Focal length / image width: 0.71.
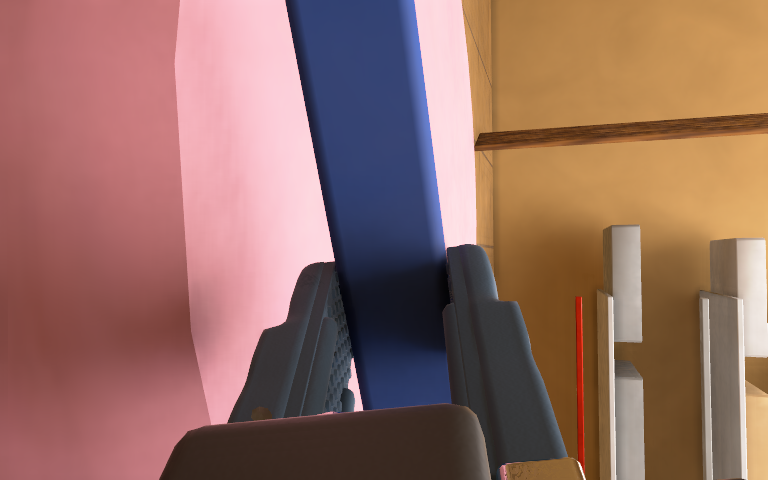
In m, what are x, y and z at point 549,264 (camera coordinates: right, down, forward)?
(0.836, 0.124, 2.776)

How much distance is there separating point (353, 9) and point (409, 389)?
3.96 inches

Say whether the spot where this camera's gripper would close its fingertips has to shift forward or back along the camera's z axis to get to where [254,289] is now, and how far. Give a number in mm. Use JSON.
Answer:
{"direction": "forward", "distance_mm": 27}

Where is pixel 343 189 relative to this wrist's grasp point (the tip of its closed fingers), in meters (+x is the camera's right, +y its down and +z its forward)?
(-0.014, -0.029, -0.019)

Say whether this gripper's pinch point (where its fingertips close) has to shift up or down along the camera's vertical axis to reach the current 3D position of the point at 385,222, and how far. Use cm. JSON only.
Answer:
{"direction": "up", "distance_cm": 2.0}

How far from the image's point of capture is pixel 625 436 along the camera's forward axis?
222.1 centimetres

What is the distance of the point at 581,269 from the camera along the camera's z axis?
273.0 cm

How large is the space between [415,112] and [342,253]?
0.041m

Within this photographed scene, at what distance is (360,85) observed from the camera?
0.130 metres

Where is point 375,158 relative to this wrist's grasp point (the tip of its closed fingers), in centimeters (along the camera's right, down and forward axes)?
(-0.6, -3.6, -2.2)

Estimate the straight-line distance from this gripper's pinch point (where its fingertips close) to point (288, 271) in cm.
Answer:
6.5

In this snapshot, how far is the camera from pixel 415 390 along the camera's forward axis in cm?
15.5

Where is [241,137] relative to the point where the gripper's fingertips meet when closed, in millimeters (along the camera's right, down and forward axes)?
(-50, -49, 20)

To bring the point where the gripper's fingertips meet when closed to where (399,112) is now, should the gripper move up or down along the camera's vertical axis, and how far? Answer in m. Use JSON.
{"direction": "up", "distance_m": 0.046}

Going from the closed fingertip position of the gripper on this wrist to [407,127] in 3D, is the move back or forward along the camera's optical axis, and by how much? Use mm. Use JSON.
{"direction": "back", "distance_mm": 25}

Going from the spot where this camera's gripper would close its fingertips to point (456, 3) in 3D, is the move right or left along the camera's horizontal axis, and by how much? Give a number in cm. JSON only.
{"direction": "right", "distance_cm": 7.7}

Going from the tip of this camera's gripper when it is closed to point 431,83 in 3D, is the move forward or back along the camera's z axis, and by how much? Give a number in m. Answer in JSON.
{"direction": "forward", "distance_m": 0.318}

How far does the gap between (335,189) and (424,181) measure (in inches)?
0.88

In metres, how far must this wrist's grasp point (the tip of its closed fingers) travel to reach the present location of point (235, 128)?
0.074

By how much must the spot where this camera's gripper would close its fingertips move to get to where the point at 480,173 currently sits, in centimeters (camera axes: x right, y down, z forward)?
(41.5, -30.4, 222.6)
